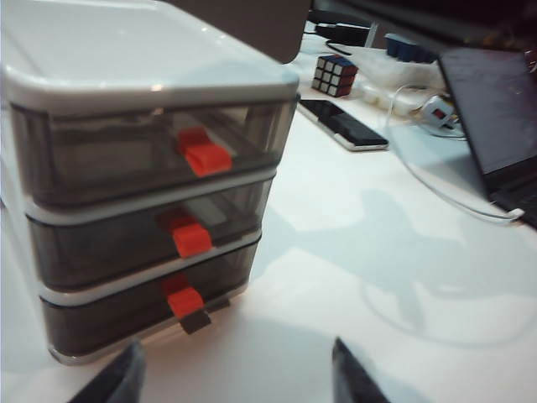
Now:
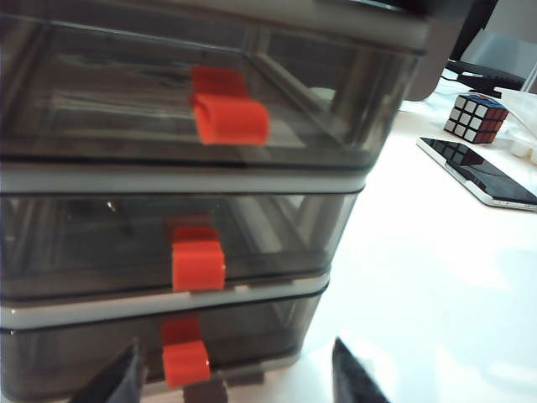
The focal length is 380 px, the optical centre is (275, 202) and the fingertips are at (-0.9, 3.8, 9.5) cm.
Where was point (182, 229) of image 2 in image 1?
[174, 220]
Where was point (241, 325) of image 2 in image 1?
[212, 272]
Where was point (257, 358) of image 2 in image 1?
[222, 291]
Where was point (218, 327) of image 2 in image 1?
[199, 276]
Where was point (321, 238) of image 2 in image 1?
[252, 207]
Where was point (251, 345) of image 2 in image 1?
[218, 283]
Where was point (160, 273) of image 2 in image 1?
[163, 250]
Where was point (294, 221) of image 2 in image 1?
[232, 200]
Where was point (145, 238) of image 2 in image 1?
[143, 231]
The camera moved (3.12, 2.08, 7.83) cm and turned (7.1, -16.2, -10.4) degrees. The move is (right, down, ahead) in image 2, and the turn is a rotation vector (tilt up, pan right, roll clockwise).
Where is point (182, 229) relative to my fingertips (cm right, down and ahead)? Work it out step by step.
Match in image 1: (174, 220)
Lens distortion: small
With the camera's turn undone = (174, 220) rotated by (-7.1, 16.2, 10.4) degrees = (277, 258)
Disparity in x = 277 − 182 = 95 px
Pixels from centre = 277 − 275 = 2 px
Depth = (focal length × move right − pixels from centre × move ahead) ÷ disparity = (380 × 3.12 − 2 × 7.83) ÷ 95 = (1185.6 − 15.66) ÷ 95 = 1169.94 ÷ 95 = 12.3 cm
Right of the camera = (x − centre x) × depth ÷ focal length = (182 − 275) × 12.3 ÷ 380 = -3.0 cm
Down from the camera = (y − centre y) × depth ÷ focal length = (229 − 202) × 12.3 ÷ 380 = 0.9 cm
Offset = (right, down, depth) − fingertips = (-3.0, 0.9, 12.3) − (-0.9, 3.8, 9.5) = (-2.1, -2.9, 2.8) cm
Between the fingers? no
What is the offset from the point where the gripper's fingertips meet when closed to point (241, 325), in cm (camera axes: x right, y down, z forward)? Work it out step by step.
Match in image 1: (212, 272)
Lens distortion: small
With the camera's turn undone = (212, 272) rotated by (-7.1, 16.2, 10.4) degrees = (303, 318)
Disparity in x = 303 − 241 = 62 px
Pixels from centre = 303 − 275 = 28 px
Depth = (focal length × move right − pixels from centre × move ahead) ÷ disparity = (380 × 3.12 − 28 × 7.83) ÷ 62 = (1185.6 − 219.24) ÷ 62 = 966.36 ÷ 62 = 15.6 cm
Right of the camera = (x − centre x) × depth ÷ focal length = (241 − 275) × 15.6 ÷ 380 = -1.4 cm
Down from the camera = (y − centre y) × depth ÷ focal length = (325 − 202) × 15.6 ÷ 380 = 5.0 cm
Offset = (right, down, depth) − fingertips = (-1.4, 5.0, 15.6) − (-0.9, 3.8, 9.5) = (-0.5, 1.2, 6.1) cm
Between the fingers? no
